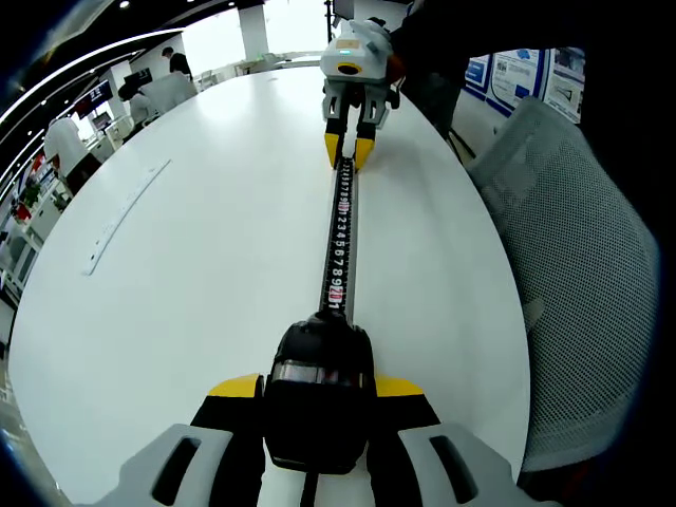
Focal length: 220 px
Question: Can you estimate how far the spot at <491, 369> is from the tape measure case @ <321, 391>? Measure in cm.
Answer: 16 cm

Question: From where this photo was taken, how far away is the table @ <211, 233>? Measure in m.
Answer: 0.24 m

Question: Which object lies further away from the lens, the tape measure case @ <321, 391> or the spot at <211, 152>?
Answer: the spot at <211, 152>

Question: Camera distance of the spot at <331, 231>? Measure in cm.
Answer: 22 cm

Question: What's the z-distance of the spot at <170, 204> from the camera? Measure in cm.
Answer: 29 cm

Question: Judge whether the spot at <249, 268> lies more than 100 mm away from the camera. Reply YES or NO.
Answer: YES

